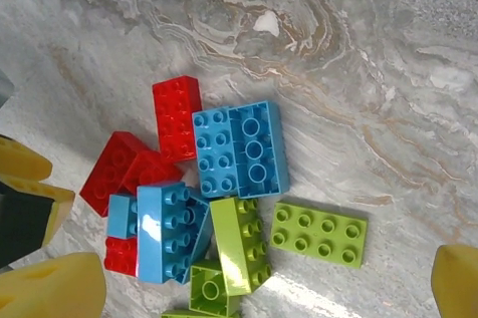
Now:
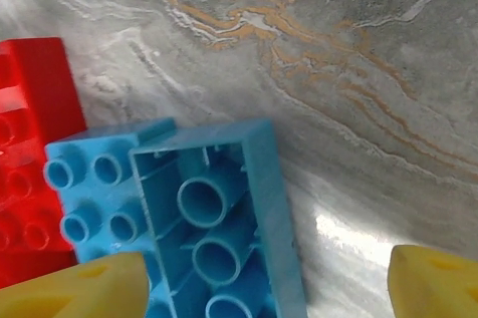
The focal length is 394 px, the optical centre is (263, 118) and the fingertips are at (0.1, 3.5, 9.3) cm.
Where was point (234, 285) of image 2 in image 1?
[260, 159]
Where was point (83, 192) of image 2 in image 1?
[205, 129]
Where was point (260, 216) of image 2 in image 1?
[271, 132]
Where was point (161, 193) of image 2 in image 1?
[236, 126]
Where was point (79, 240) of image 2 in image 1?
[202, 147]
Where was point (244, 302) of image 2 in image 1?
[264, 166]
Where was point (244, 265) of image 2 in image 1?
[264, 150]
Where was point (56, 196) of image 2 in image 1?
[192, 133]
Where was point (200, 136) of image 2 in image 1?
[251, 105]
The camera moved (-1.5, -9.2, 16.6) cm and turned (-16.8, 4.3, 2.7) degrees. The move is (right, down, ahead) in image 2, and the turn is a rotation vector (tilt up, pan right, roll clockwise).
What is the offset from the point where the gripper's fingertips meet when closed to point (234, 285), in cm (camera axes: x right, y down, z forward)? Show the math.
In image 1: (260, 159)
Lens distortion: small
Without the rotation = (260, 159) rotated by (16.8, -4.3, -2.7) degrees = (229, 43)
Parallax in y = 43 − 285 = -242 px
Pixels from centre = 43 − 118 = -75 px
Depth = (focal length × move down − pixels from centre × move ahead) ÷ parallax = (394 × (-9.2) − (-75) × 16.6) ÷ (-242) = (-3624.8 − (-1245)) ÷ (-242) = -2379.8 ÷ (-242) = 9.8 cm
Right of the camera = (x − centre x) × depth ÷ focal length = (234 − 263) × 9.8 ÷ 394 = -0.7 cm
Down from the camera = (y − centre y) × depth ÷ focal length = (285 − 118) × 9.8 ÷ 394 = 4.2 cm
From the fingertips = (right, down, depth) − fingertips = (-0.7, 4.2, 9.8) − (0.1, 3.5, 9.3) = (-0.8, 0.7, 0.5) cm
Between the fingers? yes
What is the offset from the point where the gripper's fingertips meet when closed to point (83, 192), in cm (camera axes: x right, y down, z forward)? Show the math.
In image 1: (205, 129)
Lens distortion: small
Without the rotation = (205, 129) rotated by (16.8, -4.3, -2.7) degrees = (169, 14)
Parallax in y = 14 − 192 = -178 px
Pixels from centre = 14 − 118 = -104 px
Depth = (focal length × move down − pixels from centre × move ahead) ÷ parallax = (394 × (-9.2) − (-104) × 16.6) ÷ (-178) = (-3624.8 − (-1726.4)) ÷ (-178) = -1898.4 ÷ (-178) = 10.7 cm
Right of the camera = (x − centre x) × depth ÷ focal length = (83 − 263) × 10.7 ÷ 394 = -4.9 cm
Down from the camera = (y − centre y) × depth ÷ focal length = (192 − 118) × 10.7 ÷ 394 = 2.0 cm
From the fingertips = (right, down, depth) − fingertips = (-4.9, 2.0, 10.7) − (0.1, 3.5, 9.3) = (-5.0, -1.5, 1.4) cm
Between the fingers? no
